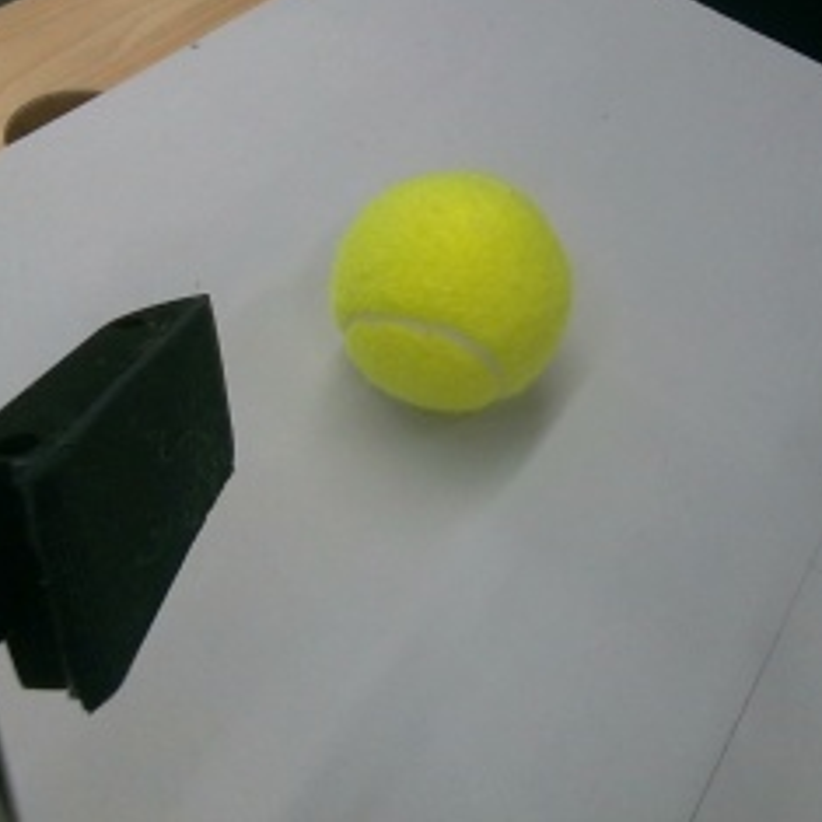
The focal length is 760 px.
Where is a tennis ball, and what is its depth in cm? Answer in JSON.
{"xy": [452, 264], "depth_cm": 18.4}
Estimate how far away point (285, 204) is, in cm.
27.1
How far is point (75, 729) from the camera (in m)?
0.174
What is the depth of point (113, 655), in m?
0.076
